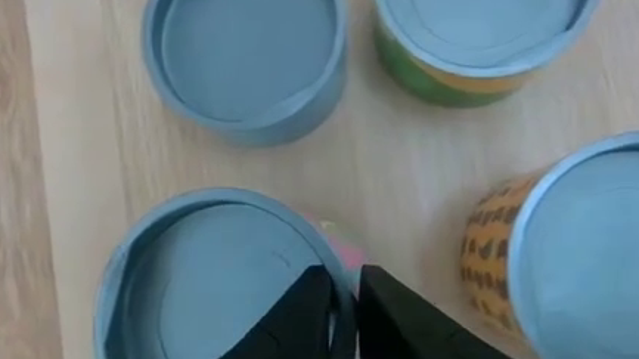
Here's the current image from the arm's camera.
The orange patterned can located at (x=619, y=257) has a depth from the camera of 11.3 cm.
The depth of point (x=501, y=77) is 14.1 cm.
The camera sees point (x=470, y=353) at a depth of 6.6 cm.
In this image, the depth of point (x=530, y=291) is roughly 11.2 cm.
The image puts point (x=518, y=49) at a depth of 14.4 cm.
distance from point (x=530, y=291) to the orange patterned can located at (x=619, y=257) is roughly 2.2 cm
